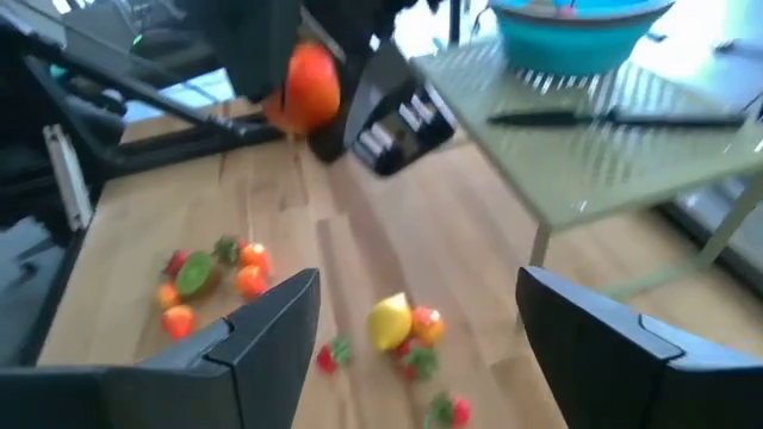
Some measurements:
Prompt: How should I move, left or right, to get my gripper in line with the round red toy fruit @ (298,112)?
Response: Left.

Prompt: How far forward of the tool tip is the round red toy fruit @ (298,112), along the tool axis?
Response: 0.04 m.

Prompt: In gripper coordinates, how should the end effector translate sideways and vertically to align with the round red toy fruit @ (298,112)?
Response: Left by 0.04 m and up by 0.04 m.

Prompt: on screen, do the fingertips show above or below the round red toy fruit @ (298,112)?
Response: Below.

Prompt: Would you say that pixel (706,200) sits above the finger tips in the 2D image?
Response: Yes.

